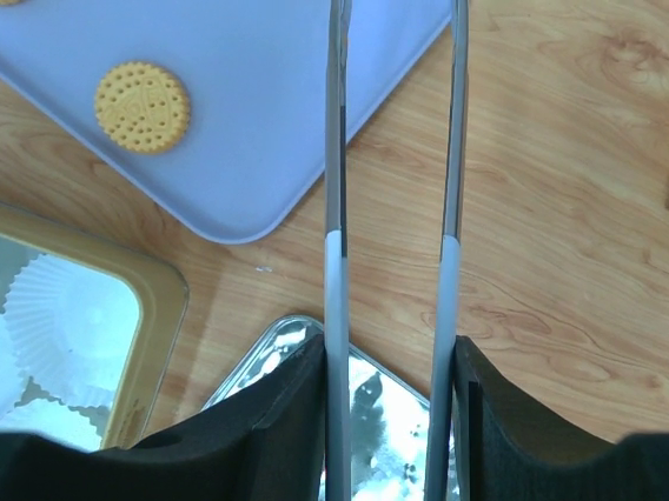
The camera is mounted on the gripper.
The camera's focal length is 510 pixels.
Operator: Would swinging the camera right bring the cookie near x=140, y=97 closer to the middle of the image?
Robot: no
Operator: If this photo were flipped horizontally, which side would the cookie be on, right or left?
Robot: right
